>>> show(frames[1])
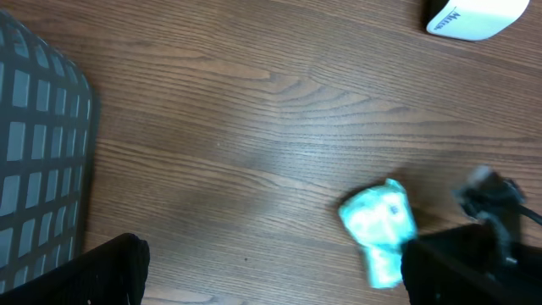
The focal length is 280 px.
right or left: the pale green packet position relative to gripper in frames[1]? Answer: Right.
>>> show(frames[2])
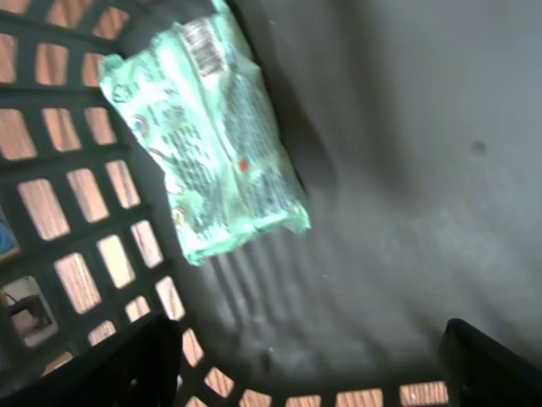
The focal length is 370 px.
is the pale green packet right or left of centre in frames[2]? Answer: Left.
